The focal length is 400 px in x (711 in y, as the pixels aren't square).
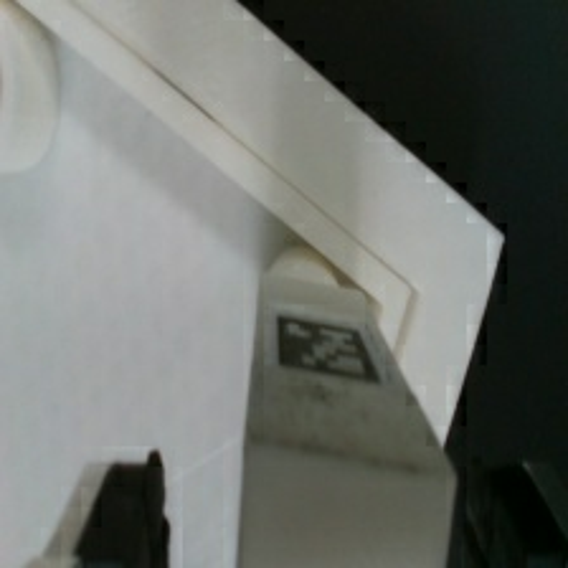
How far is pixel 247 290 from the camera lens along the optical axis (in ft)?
0.493

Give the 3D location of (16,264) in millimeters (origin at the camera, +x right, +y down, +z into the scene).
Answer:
(-101, -3, 150)

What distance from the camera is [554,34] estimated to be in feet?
0.475

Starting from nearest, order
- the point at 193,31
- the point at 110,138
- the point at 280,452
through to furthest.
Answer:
the point at 280,452 < the point at 193,31 < the point at 110,138

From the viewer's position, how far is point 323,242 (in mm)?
124

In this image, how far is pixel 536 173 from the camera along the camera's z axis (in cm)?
14.9

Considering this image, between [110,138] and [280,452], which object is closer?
[280,452]

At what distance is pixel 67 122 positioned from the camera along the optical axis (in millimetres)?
145

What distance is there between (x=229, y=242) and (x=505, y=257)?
0.104m

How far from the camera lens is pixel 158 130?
0.145 metres

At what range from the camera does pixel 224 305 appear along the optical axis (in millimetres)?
151

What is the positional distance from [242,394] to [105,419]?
53 mm

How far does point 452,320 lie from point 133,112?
11.6 centimetres

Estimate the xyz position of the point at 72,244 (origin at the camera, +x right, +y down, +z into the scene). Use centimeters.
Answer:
(-8.0, -0.7, 14.9)

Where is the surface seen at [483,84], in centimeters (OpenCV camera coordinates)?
(7.1, -4.0, 14.6)

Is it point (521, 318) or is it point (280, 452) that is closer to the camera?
point (280, 452)

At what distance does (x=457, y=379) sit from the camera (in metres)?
0.128

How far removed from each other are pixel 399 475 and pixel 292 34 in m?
0.105

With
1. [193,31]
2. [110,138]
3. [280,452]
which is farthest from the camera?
[110,138]

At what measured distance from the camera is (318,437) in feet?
0.224

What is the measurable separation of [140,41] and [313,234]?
60mm

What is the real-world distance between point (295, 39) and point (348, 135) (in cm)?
3.8
